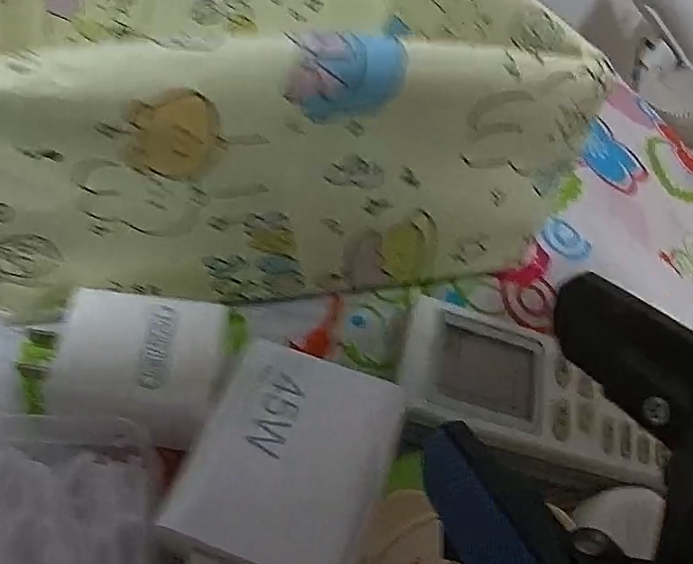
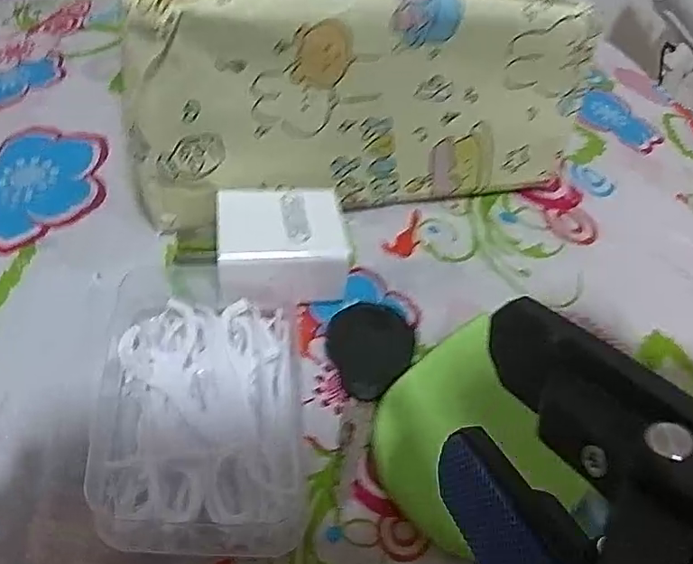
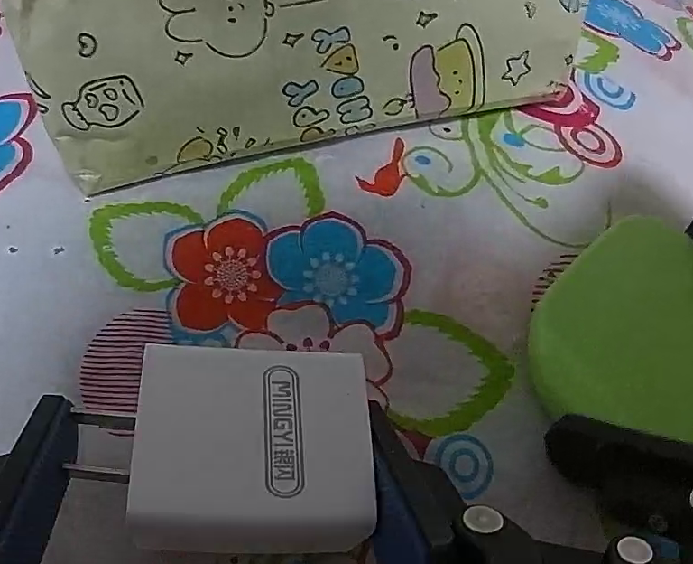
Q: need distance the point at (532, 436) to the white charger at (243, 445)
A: 3.0 inches
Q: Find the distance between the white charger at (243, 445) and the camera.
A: 3.8 inches
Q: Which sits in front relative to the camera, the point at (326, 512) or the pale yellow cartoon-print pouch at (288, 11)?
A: the point at (326, 512)
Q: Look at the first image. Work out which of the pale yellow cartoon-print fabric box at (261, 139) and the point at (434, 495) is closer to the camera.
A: the point at (434, 495)
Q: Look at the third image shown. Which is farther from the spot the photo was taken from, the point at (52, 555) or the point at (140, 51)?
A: the point at (140, 51)
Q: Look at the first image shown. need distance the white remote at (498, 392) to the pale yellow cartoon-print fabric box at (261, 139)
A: 4.0 inches
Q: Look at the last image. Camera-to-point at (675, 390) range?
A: 5.0 inches
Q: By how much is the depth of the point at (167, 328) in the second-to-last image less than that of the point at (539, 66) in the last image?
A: 1.2 inches
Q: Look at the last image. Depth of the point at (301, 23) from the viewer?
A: 5.7 inches
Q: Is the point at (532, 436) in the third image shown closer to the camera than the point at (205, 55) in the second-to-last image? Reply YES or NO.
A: YES
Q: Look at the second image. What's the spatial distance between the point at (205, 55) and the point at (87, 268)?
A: 3.8 inches
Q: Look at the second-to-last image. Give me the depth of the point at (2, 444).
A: 5.7 inches
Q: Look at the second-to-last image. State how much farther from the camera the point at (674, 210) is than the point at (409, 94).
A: 3.5 inches
